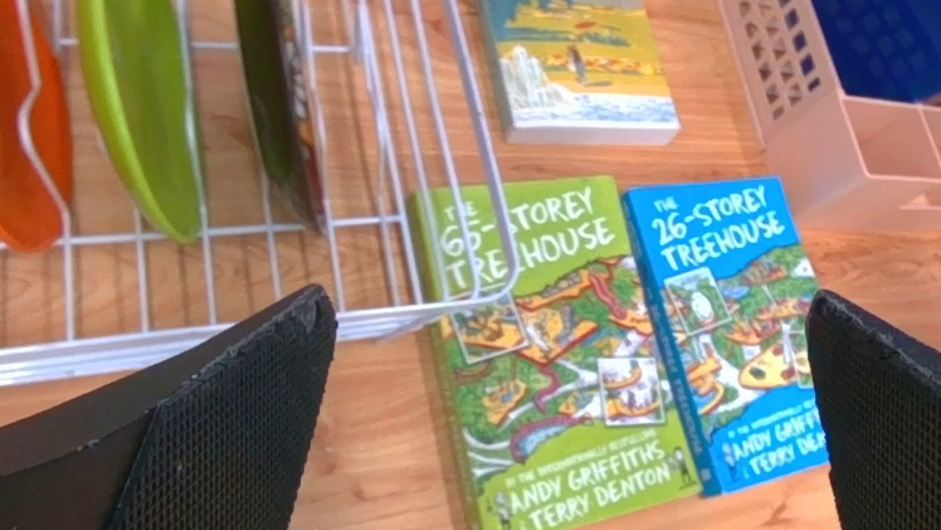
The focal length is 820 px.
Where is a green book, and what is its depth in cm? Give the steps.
Position in the image: (551, 374)
Opposite edges: (516, 183), (587, 523)
Span in the image = sqrt((587 - 516)^2 + (523 - 183)^2) = 347 px
Actual span ≈ 19.4 cm
Depth = focal length * actual span / span in the image = 820 * 19.4 / 347 = 45.8 cm
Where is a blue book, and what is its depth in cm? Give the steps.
Position in the image: (730, 280)
Opposite edges: (704, 184), (778, 476)
Span in the image = sqrt((778 - 704)^2 + (476 - 184)^2) = 301 px
Actual span ≈ 19.4 cm
Depth = focal length * actual span / span in the image = 820 * 19.4 / 301 = 52.9 cm
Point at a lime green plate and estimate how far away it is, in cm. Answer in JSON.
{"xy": [132, 44], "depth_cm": 33.1}
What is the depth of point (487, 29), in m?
0.55
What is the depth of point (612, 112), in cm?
55.6
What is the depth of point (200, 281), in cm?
41.4
